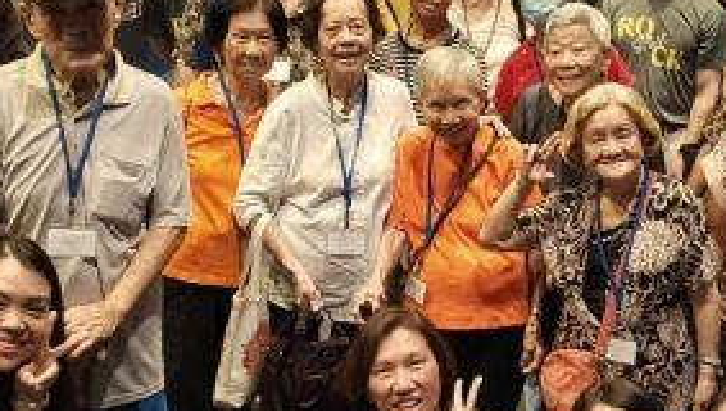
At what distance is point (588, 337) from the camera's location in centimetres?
335

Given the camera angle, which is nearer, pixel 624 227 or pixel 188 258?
pixel 624 227

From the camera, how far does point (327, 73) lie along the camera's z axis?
3742mm

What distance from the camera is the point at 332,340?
11.8 ft

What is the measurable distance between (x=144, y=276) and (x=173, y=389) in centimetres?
111

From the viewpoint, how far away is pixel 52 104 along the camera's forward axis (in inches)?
115

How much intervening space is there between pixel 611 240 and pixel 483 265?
0.42 m

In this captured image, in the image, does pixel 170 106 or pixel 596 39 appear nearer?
pixel 170 106

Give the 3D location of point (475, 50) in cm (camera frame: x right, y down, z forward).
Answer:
(43, -59, 460)

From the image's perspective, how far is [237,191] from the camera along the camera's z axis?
12.5 feet

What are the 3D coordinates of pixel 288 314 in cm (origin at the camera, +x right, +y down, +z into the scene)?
(-22, 33, 369)

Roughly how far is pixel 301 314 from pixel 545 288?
28.5 inches

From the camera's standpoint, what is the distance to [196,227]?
12.8ft

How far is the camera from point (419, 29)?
4443mm

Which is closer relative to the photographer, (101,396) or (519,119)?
(101,396)

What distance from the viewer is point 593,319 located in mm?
3344

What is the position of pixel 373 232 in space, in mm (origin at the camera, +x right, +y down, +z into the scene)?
(34, 82, 3719)

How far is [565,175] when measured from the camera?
352 cm

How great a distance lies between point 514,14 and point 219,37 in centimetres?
132

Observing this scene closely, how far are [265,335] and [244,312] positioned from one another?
3.7 inches

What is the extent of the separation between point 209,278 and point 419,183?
2.50 ft
